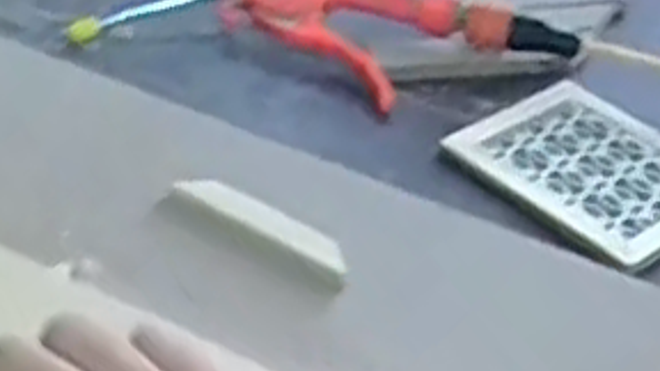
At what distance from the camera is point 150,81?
76.3 centimetres

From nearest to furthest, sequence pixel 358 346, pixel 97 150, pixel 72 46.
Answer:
pixel 358 346, pixel 97 150, pixel 72 46

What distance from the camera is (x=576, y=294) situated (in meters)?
0.620

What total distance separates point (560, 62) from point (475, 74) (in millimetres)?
46

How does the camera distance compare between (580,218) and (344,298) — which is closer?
(344,298)

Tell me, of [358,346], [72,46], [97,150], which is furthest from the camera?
[72,46]

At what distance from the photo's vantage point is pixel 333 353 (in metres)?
0.584

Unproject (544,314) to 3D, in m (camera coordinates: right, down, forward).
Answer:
(0.091, 0.055, 0.612)

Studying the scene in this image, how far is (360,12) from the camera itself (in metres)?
0.782

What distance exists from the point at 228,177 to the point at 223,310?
0.077 metres

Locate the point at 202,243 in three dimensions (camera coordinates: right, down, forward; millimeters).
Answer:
(-55, 25, 623)

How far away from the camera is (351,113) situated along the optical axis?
0.744 m

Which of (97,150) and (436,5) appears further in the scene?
(436,5)

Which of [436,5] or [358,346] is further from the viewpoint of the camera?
[436,5]

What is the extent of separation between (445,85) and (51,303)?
11.83 inches

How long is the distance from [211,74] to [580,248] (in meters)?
0.225

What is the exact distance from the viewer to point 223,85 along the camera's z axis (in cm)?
76.5

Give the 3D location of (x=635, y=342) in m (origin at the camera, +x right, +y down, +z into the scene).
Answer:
(0.128, 0.066, 0.604)

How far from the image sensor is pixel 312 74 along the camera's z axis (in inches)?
29.95

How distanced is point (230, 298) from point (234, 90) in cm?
19.1

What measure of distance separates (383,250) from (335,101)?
0.499ft

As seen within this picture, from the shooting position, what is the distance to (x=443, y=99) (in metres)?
0.763

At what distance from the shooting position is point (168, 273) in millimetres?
609
